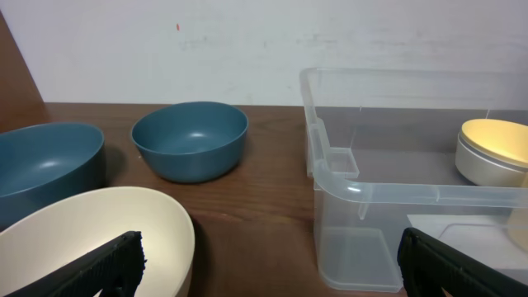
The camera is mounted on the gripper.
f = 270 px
If you stood where the camera is, facing the same way, which way, left or right, would you turn your head to look straight at the container near <388, 116>?
right
Reading the photo left to right like a line of English text, do you come to the container near <388, 116> after or before the photo's centre?
after
